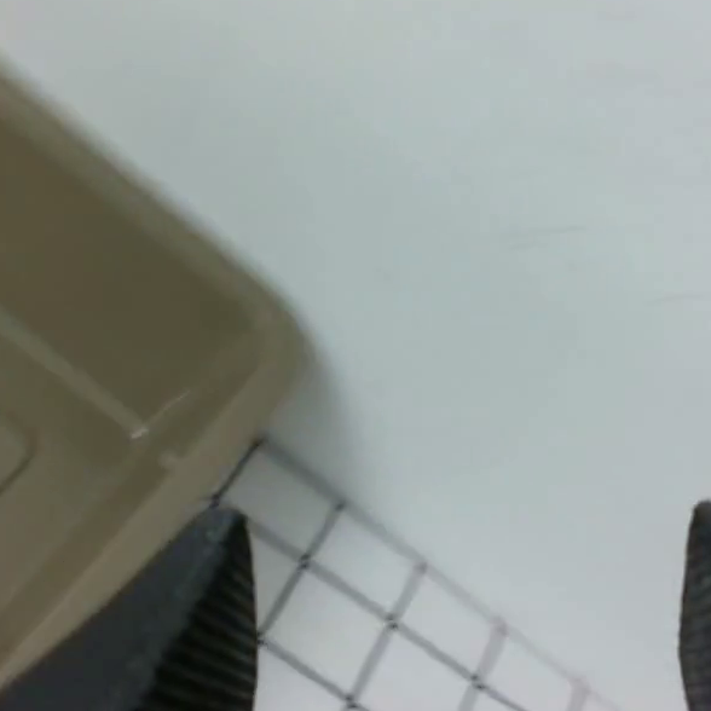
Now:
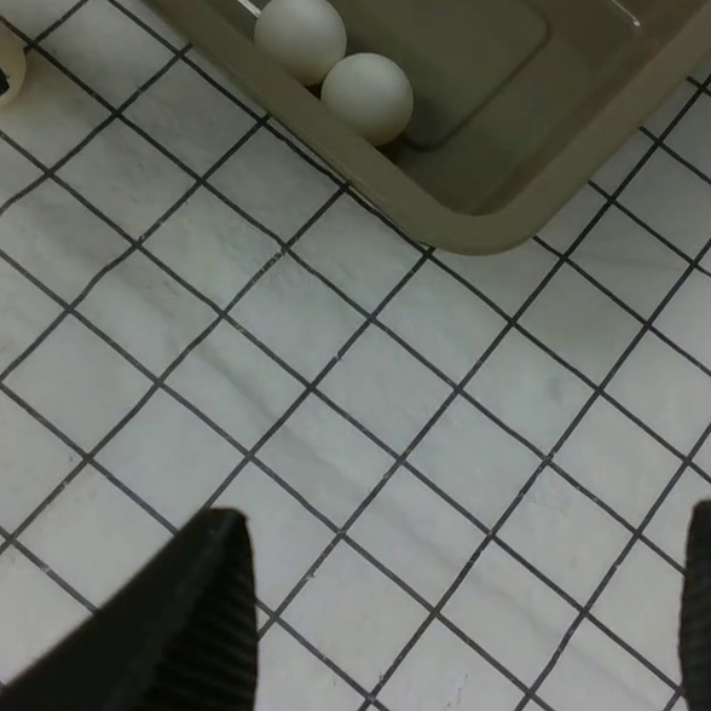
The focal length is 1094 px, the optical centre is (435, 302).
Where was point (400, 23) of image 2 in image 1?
out of view
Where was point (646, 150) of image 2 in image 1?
hidden
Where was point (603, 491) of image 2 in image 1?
out of view
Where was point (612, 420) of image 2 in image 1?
out of view
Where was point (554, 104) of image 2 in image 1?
[37, 539]
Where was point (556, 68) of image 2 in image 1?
[40, 492]
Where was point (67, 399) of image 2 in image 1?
out of view
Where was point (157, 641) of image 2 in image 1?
on the gripper
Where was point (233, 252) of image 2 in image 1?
out of view
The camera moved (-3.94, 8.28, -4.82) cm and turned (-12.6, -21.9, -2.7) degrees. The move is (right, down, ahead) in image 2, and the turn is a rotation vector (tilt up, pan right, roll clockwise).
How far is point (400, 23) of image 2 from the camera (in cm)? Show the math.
Same point in image 1: out of view, so can't triangulate
Depth ≈ 51.6 cm
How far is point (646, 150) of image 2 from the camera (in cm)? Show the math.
Same point in image 1: hidden, so can't triangulate
Depth ≈ 51.8 cm
